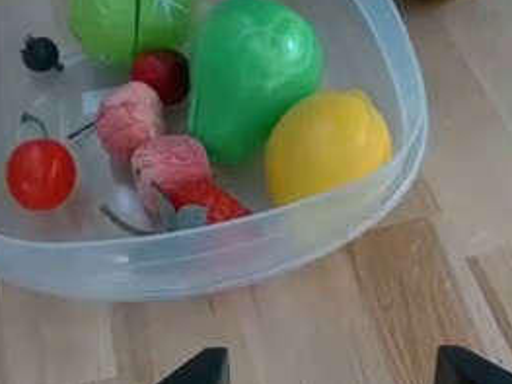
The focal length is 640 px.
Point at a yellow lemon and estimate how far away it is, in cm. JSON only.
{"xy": [328, 145], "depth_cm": 21.3}
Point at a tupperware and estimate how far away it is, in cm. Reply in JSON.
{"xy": [168, 108], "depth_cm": 25.4}
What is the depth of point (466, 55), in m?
0.295
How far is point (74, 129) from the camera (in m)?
0.257
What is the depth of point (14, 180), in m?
0.228
